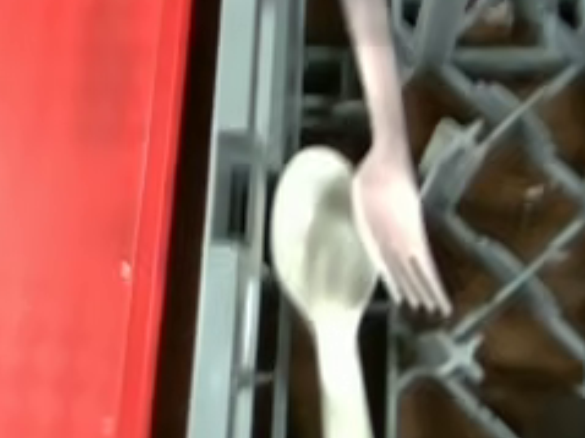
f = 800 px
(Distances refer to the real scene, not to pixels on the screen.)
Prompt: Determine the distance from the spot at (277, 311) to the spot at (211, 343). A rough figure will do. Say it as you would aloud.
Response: Eight centimetres

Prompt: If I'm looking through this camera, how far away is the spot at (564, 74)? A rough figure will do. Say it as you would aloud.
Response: Twenty-nine centimetres

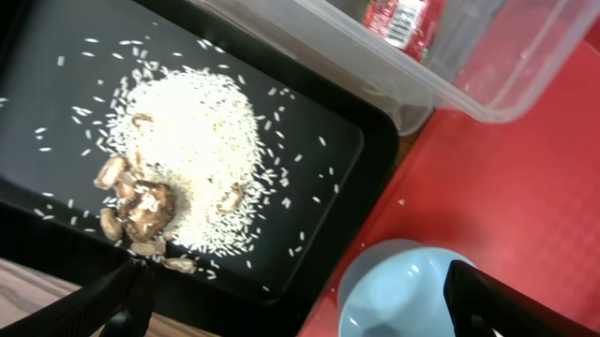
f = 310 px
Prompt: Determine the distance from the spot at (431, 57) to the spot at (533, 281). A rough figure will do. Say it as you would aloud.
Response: Twenty-three centimetres

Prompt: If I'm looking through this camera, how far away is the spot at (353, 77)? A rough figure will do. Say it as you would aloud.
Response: Twenty-two centimetres

